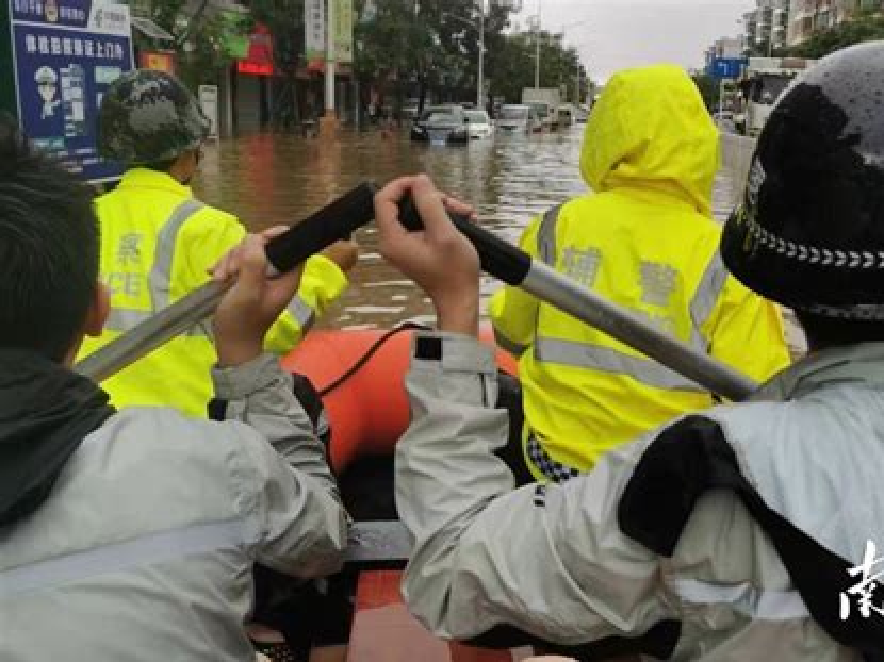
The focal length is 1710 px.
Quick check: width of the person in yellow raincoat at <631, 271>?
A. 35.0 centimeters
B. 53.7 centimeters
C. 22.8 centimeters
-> B
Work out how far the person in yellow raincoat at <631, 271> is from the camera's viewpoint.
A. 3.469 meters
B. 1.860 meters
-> A
